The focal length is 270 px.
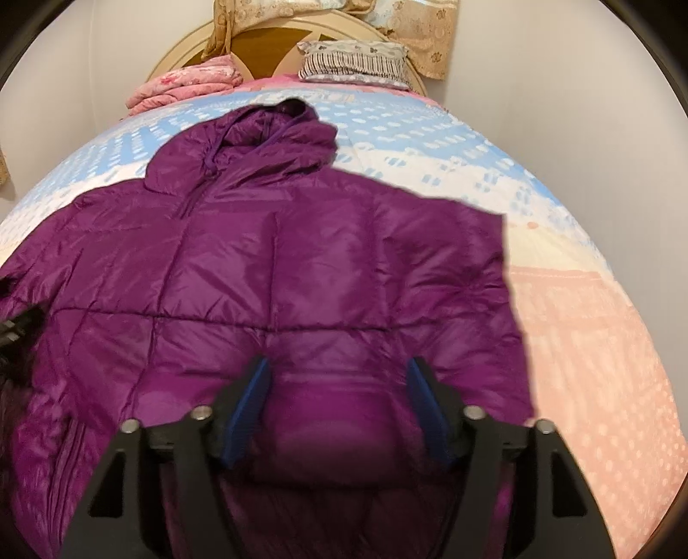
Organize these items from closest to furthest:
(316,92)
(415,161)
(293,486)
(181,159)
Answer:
(293,486) → (181,159) → (415,161) → (316,92)

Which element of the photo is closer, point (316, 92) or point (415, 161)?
point (415, 161)

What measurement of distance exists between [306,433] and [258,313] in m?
0.056

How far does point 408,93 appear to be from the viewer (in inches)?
35.70

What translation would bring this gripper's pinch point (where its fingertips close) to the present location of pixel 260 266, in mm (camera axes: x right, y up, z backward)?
(-39, 50, -2)

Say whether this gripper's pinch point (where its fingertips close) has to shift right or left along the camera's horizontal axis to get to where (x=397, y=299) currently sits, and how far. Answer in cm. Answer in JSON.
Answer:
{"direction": "right", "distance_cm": 2.9}

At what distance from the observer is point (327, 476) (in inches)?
2.93

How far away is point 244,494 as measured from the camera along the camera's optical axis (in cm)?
7.0

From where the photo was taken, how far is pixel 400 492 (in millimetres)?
73

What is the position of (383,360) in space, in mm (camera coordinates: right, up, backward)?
(20, -28, -107)

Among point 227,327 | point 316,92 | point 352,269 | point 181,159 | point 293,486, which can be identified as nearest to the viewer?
point 293,486

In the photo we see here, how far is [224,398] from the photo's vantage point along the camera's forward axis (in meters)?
0.075

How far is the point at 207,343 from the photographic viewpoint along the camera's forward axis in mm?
100

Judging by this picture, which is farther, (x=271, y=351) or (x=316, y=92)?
(x=316, y=92)

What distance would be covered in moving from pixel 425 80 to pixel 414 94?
0.431 m

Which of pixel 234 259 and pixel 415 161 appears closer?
pixel 234 259

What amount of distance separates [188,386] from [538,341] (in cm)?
19.7

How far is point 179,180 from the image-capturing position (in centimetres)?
20.3

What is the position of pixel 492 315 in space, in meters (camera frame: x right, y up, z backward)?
(0.079, -0.011, -0.115)

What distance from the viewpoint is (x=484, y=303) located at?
121 mm

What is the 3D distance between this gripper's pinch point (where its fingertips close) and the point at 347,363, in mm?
28

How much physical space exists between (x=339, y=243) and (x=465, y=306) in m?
0.074

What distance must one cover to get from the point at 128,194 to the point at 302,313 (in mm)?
243

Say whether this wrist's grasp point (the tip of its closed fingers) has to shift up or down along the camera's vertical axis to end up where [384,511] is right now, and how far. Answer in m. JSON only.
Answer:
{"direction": "down", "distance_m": 0.041}

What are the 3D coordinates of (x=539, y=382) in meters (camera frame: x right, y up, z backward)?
(0.120, -0.052, -0.114)

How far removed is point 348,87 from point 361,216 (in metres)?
0.997

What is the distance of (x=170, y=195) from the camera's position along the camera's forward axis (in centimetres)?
19.5
